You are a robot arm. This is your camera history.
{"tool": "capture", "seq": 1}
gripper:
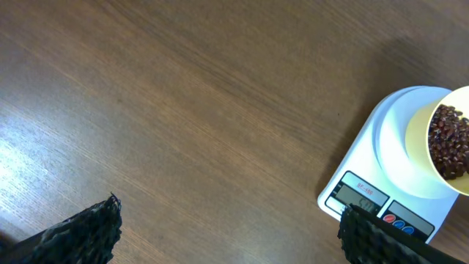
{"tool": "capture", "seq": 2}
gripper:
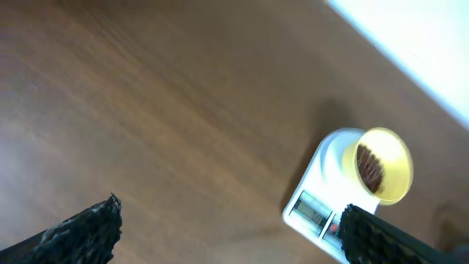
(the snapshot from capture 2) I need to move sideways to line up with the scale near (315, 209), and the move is 137 millimeters right.
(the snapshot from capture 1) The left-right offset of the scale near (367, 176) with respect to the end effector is 171 millimeters right.
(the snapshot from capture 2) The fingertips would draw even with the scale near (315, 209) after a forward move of 234 millimeters.
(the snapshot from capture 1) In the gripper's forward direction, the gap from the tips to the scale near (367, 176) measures 181 millimeters.
